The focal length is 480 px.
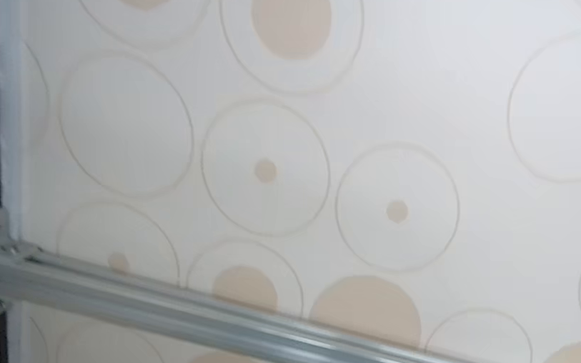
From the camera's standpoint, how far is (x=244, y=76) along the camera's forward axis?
40.4 centimetres

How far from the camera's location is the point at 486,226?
37.9 centimetres

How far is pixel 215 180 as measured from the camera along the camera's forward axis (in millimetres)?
430

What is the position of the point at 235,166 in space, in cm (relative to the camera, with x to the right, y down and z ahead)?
(-4.0, -0.8, 42.3)

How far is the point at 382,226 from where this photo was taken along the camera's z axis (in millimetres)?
402

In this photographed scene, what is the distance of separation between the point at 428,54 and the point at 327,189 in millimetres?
126

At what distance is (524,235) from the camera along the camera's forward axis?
0.372 meters

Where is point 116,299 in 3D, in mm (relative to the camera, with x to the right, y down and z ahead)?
(-140, 97, 445)

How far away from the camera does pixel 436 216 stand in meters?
0.389

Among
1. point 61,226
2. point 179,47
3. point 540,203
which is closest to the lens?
point 540,203

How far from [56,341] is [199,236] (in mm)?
181

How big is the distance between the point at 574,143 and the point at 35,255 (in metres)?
0.457

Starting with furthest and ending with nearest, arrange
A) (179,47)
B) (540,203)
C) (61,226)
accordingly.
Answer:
(61,226) → (179,47) → (540,203)

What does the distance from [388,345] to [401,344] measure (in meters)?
0.020

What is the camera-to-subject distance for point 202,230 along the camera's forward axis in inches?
17.49

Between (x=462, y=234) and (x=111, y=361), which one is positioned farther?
(x=111, y=361)

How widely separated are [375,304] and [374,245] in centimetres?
5.4

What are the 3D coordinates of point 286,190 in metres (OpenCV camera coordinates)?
(0.000, 0.009, 0.417)

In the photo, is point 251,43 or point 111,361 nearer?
point 251,43

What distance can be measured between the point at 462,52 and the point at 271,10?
0.141 metres

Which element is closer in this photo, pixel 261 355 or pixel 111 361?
pixel 261 355

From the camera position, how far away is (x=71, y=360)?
1.668 feet

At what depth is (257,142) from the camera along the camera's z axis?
413mm
